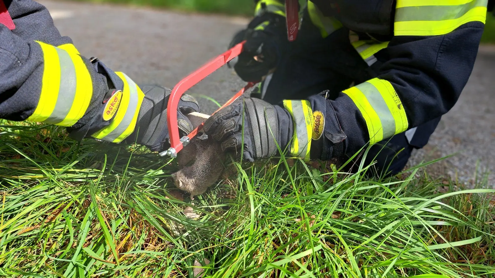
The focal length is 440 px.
Input: Estimate the distance that separates the surface at (378, 40) and the reflective band on sleeve at (62, 88).
a: 29.3 centimetres
b: 60.4 centimetres
c: 6.9 centimetres
d: 14.3 centimetres
Output: b: 60.4 centimetres
Input: Estimate the distance that separates the gray and black glove at (278, 128) and the surface at (36, 93).
a: 19.1 centimetres
b: 38.3 centimetres
c: 76.6 centimetres
d: 9.6 centimetres
Output: b: 38.3 centimetres
Input: Estimate the distance that separates the surface at (301, 130) and the surface at (228, 237).
a: 37.2 centimetres
b: 22.2 centimetres
Output: b: 22.2 centimetres
Input: does the reflective band on sleeve at (62, 88) sit further than 150 centimetres away from the lens
a: No
b: Yes
Output: a: No
Input: hey which is further back, the surface at (228, 237) or the surface at (378, 40)
a: the surface at (228, 237)
b: the surface at (378, 40)
Output: b: the surface at (378, 40)
Input: Does the camera see the surface at (36, 93) at a greater distance than the gray and black glove at (278, 128)?
a: No
b: Yes
Output: a: No
Input: Does the surface at (301, 130) sit beyond the 50 centimetres mark from the camera?
a: No
b: Yes
Output: b: Yes
